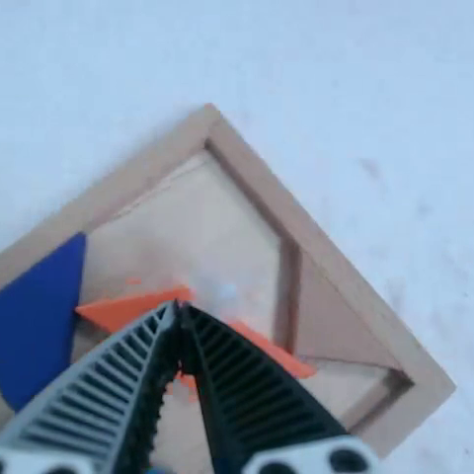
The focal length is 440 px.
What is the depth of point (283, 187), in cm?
15.7
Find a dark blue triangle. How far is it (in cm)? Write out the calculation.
Pixel: (19, 333)
Opposite edges: (15, 278), (70, 353)
Size in the image = √((70 - 15)² + (353 - 278)²) = 93 px
Real size ≈ 2.9 cm
Distance = focal length × real size / size in the image = 440 × 2.9 / 93 = 13.7 cm
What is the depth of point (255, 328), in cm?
14.6
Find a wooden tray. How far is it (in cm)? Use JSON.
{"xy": [195, 212], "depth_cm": 15.6}
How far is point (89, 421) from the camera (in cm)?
8.4
